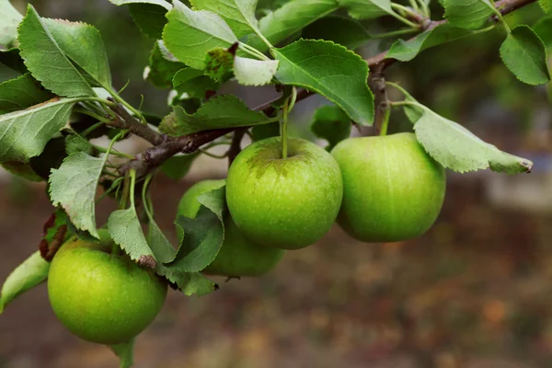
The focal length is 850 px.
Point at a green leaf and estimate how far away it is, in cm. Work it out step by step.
Pixel: (463, 147)
Edge pixels: (414, 126), (528, 171)
Size in pixels = sqrt((528 - 414)^2 + (171 - 126)^2) = 123 px
Real size: about 7.3 cm
Distance from the camera = focal length * real size / size in pixels = 850 * 7.3 / 123 = 50.4 cm
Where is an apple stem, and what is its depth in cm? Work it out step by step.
Pixel: (284, 130)
Edge pixels: (283, 157), (286, 99)
Size in pixels = sqrt((286 - 283)^2 + (157 - 99)^2) = 58 px
Real size: about 3.4 cm
Distance from the camera = focal length * real size / size in pixels = 850 * 3.4 / 58 = 49.8 cm
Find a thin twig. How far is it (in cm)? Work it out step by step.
Pixel: (235, 144)
Edge pixels: (228, 166), (242, 128)
Size in pixels = sqrt((242 - 228)^2 + (166 - 128)^2) = 40 px
Real size: about 2.6 cm
Distance from the camera = focal length * real size / size in pixels = 850 * 2.6 / 40 = 55.2 cm
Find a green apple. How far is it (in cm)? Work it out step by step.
Pixel: (102, 292)
Edge pixels: (51, 266), (154, 318)
Size in pixels = sqrt((154 - 51)^2 + (318 - 266)^2) = 115 px
Real size: about 6.9 cm
Distance from the camera = focal length * real size / size in pixels = 850 * 6.9 / 115 = 51.0 cm
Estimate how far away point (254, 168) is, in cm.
48.2
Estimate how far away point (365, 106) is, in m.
0.447
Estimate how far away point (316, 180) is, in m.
0.476
